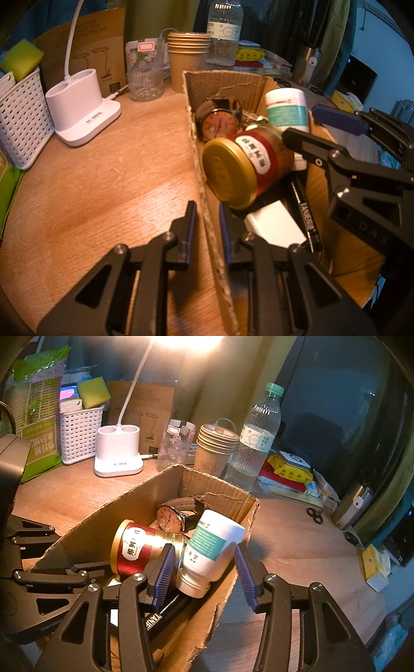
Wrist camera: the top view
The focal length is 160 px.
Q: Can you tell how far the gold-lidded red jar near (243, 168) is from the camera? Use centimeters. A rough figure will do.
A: approx. 10 centimeters
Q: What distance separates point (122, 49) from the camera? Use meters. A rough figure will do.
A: approx. 0.19 meters
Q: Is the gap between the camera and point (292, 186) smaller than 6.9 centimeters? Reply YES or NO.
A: NO
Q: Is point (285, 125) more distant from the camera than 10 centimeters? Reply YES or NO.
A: YES
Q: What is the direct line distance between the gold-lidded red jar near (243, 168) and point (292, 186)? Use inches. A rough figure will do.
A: approx. 3 inches
